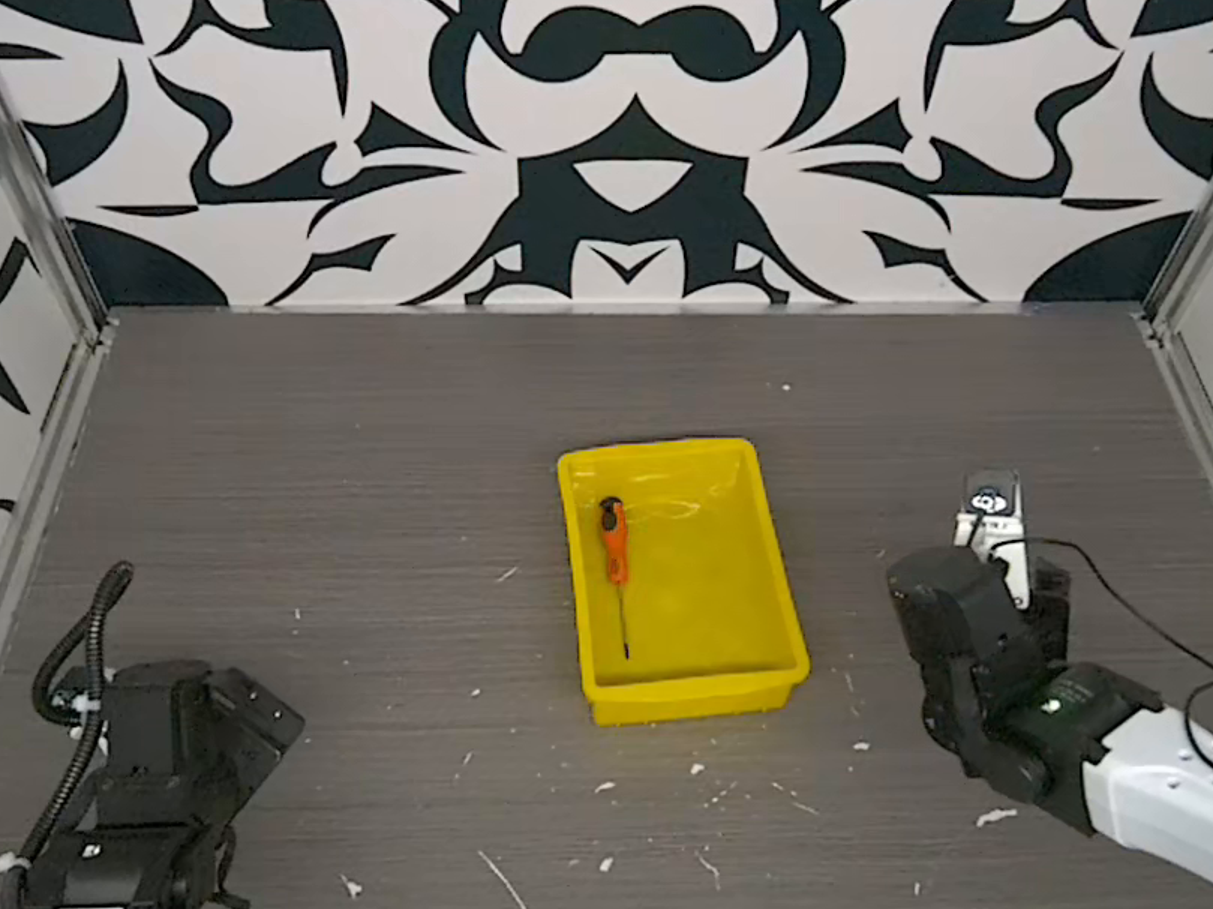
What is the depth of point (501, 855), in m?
0.869
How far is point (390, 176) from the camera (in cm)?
115.5
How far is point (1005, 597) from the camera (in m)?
0.648
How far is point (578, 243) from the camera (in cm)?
121.8
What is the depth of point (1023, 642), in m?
0.656
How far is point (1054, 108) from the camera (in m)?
1.092
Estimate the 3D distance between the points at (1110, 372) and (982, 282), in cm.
16.7
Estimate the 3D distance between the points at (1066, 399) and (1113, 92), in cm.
31.2
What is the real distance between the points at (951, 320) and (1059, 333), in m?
0.117
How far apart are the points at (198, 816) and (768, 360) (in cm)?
81.6
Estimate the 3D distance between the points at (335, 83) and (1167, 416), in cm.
90.4
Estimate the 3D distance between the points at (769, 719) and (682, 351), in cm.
46.2
